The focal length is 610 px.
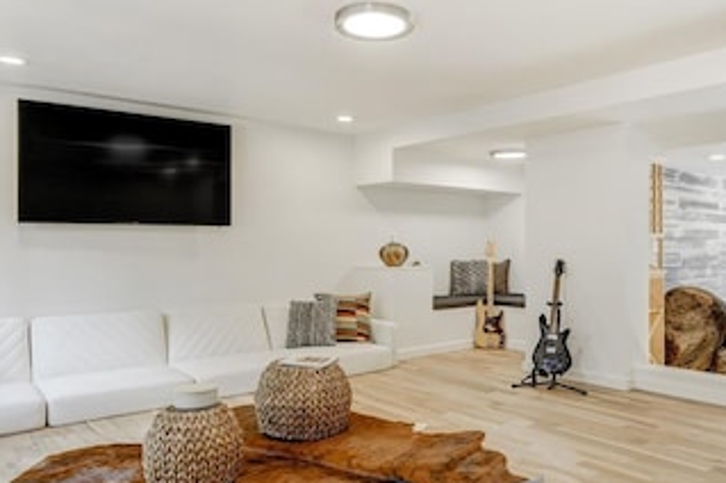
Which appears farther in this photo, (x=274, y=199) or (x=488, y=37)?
(x=274, y=199)

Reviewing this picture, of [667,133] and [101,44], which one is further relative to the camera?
[667,133]

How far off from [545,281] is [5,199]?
444cm

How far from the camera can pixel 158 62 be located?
4.34 metres

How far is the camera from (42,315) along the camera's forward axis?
5136 mm

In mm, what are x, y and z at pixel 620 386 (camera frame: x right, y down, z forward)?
(2137, 1198, 4768)

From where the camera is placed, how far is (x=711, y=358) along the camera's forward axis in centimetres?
511

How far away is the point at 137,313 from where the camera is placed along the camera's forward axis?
536cm

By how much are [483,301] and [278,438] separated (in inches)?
161

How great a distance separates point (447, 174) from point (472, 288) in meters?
1.65

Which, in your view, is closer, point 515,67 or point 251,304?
point 515,67

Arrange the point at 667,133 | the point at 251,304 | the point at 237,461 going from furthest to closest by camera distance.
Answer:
the point at 251,304 > the point at 667,133 > the point at 237,461

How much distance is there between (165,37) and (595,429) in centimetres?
361

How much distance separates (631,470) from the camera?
3.06 m

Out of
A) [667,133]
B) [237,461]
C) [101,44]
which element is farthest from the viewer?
[667,133]

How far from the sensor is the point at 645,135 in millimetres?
4862

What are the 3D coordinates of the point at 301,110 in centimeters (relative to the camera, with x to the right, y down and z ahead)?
(-52, -118, 568)

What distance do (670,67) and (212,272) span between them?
4.27 m

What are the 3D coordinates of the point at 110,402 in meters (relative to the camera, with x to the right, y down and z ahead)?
(-1.74, 1.14, 4.49)

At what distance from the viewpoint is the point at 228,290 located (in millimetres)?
6035

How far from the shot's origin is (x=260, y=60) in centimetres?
418

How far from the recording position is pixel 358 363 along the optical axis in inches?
223

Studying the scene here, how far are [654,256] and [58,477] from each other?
5.14 meters
